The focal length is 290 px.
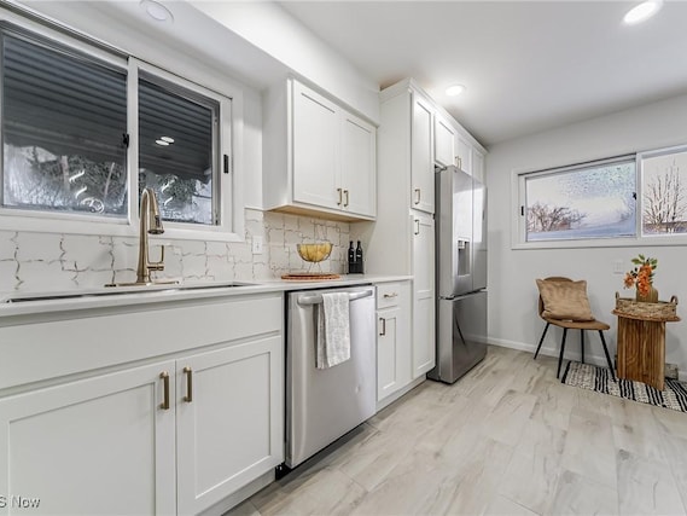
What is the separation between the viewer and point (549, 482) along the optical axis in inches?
52.3

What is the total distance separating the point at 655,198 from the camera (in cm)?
260

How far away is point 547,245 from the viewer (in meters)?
3.11

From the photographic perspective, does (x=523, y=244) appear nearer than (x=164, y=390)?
No

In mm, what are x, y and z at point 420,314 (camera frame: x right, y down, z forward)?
(646, 467, 2339)

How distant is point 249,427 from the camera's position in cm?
126

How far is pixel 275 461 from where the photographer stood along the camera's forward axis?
53.0 inches

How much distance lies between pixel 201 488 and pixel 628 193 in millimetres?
4079

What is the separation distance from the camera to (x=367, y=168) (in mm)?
2394

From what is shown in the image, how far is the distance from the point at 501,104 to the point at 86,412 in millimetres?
3454

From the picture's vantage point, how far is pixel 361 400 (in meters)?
1.73

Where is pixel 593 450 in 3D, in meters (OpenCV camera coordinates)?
(1.41, 1.08, 1.54)

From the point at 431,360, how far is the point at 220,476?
1.80 metres

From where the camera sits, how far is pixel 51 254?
1298 millimetres

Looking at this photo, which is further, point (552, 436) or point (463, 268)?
point (463, 268)

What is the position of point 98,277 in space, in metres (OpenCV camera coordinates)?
(-1.13, 0.09, 1.40)

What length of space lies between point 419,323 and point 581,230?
2258 millimetres

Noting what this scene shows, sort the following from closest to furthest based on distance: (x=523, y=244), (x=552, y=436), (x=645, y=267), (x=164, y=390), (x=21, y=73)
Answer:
(x=164, y=390)
(x=21, y=73)
(x=552, y=436)
(x=645, y=267)
(x=523, y=244)

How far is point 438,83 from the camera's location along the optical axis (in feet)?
7.82

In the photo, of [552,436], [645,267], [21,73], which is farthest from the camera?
[645,267]

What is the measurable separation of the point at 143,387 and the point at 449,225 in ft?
7.44

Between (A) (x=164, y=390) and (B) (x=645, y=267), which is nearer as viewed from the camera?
(A) (x=164, y=390)

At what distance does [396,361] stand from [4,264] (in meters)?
2.07
